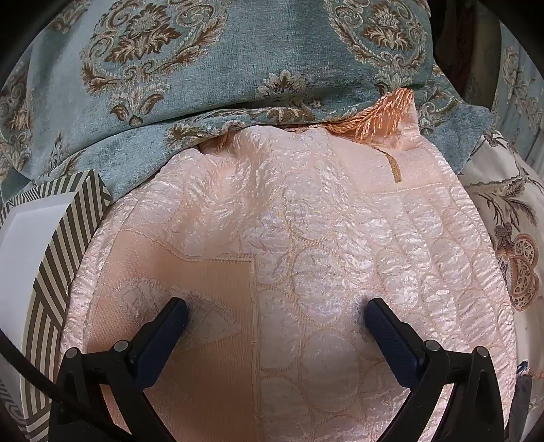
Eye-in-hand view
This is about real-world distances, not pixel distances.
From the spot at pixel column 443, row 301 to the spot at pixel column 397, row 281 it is 39 millimetres.
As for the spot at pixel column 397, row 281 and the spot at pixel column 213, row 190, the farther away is the spot at pixel column 213, row 190.
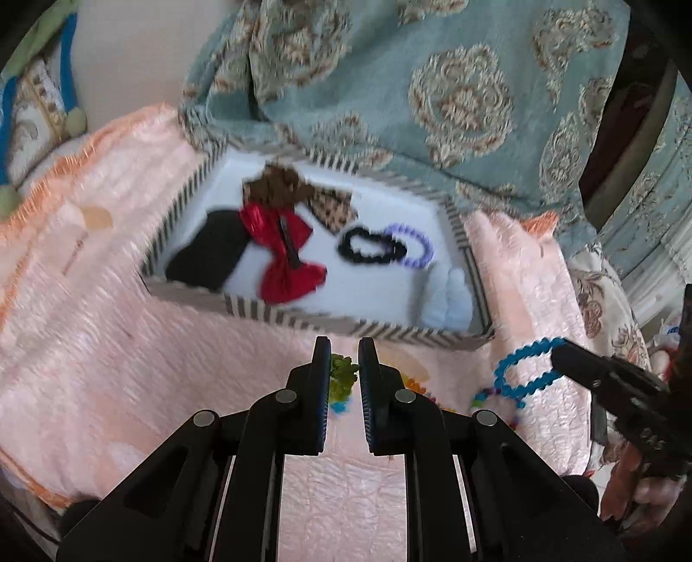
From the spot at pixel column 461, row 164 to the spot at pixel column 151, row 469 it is 525 millimetres.
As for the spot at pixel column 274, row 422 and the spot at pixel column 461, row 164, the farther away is the spot at pixel column 461, row 164.
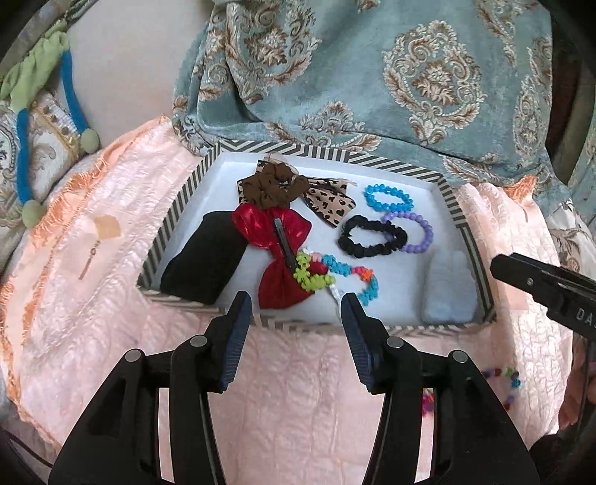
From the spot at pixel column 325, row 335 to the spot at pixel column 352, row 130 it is 316 millimetres.
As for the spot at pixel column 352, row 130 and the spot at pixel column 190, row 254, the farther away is the spot at pixel column 352, row 130.
